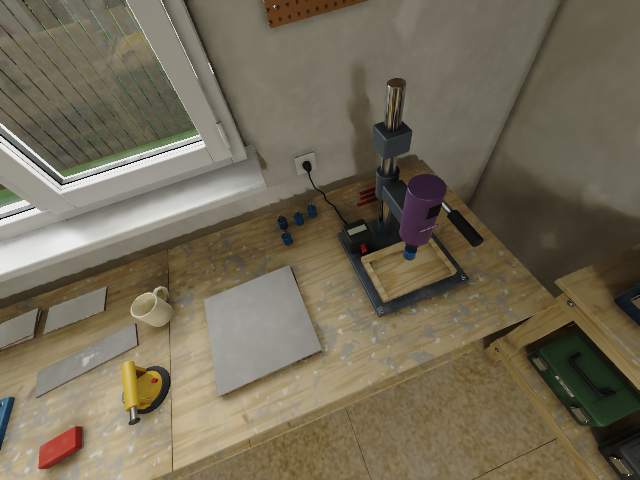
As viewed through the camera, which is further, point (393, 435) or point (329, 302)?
point (393, 435)

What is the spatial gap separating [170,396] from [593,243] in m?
1.64

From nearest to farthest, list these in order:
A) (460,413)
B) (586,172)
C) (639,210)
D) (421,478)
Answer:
(639,210) → (586,172) → (421,478) → (460,413)

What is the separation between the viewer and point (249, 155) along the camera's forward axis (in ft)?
3.05

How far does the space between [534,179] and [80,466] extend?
75.40 inches

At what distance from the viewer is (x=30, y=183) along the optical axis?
72.9 centimetres

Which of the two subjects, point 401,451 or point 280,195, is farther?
point 401,451

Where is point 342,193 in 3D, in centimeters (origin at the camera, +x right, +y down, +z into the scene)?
(9.1, -18.9, 111.7)

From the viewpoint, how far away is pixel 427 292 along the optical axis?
0.82 m

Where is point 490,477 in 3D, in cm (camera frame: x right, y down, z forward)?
(74.8, 104.2, 120.7)

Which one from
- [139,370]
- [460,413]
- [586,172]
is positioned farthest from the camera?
[460,413]

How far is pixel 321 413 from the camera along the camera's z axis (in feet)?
3.89

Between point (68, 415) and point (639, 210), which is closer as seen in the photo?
point (68, 415)

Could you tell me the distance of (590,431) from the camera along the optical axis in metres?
1.04

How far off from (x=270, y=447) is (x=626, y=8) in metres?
2.14

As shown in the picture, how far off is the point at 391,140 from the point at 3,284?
149.1 cm

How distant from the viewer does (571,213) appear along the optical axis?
1.18 m

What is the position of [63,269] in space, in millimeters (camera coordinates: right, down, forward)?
(-1020, 117, 1094)

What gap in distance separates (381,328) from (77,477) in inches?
33.57

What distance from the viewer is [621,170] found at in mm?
961

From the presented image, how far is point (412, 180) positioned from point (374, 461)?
1.36 metres

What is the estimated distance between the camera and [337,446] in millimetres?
1339

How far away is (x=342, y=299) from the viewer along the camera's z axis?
0.86 m
